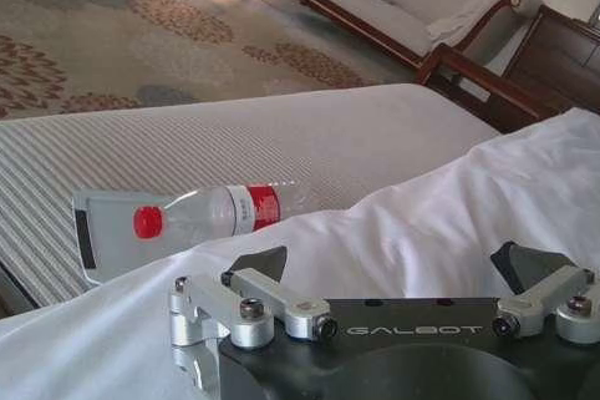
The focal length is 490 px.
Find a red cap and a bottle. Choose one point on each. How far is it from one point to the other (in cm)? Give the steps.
Red cap: at (148, 218), depth: about 47.2 cm
Bottle: at (214, 212), depth: about 50.7 cm
Difference in the image plane: about 5.3 cm
Depth difference = 50.7 - 47.2 = 3.5 cm
Total distance = sqrt(difference in the image plane^2 + depth difference^2) = sqrt(5.3^2 + 3.5^2) = 6.4 cm
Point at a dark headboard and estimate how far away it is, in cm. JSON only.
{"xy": [565, 62], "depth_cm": 284.4}
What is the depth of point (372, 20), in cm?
307.9
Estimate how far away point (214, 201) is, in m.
0.51
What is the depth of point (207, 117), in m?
0.79
